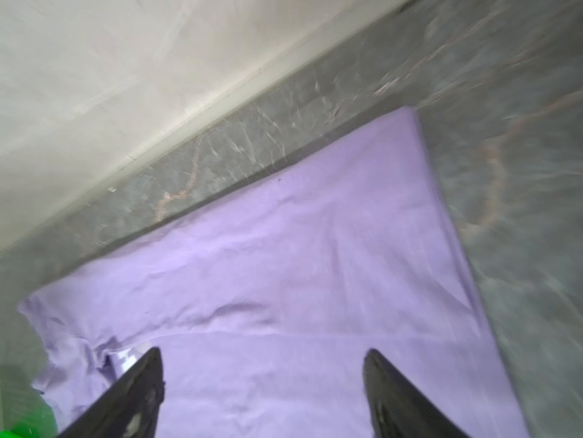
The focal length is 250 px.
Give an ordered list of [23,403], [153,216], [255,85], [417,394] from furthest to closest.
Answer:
[23,403], [153,216], [255,85], [417,394]

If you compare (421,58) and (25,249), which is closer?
(421,58)

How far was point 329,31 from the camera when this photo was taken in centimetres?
20.2

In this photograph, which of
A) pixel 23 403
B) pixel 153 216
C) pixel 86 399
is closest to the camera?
pixel 153 216

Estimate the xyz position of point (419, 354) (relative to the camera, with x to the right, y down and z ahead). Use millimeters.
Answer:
(84, 84, 174)

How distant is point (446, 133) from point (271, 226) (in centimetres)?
13.8

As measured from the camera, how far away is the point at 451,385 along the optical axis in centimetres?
16.7

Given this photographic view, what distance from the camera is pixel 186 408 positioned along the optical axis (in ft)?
0.821

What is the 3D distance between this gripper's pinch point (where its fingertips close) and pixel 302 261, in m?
0.114

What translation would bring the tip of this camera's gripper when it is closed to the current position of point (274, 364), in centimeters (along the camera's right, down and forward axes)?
(-0.4, 6.8, 11.9)

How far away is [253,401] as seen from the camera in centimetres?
22.0

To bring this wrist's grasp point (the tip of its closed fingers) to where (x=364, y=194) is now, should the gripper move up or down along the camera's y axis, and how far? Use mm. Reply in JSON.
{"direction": "up", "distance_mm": 67}

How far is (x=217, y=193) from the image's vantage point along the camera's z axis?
0.781 ft

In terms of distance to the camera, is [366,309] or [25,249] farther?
[25,249]

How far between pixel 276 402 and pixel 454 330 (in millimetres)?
148

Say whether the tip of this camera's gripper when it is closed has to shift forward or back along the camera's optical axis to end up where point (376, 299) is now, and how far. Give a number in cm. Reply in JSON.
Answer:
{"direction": "forward", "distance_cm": 9.0}

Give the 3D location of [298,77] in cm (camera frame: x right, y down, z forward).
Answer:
(0.5, -11.1, 20.8)

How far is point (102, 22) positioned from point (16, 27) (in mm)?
50

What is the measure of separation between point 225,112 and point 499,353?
267 mm

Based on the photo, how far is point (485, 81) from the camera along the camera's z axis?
163 mm

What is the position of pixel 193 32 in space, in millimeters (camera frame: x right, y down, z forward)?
(-76, -133, 180)

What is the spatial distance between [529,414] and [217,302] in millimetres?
224

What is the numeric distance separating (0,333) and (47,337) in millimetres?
232

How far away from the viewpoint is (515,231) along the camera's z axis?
0.158m

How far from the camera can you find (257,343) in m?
0.219

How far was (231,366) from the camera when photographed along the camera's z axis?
22.9 centimetres

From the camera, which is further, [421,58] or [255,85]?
[255,85]
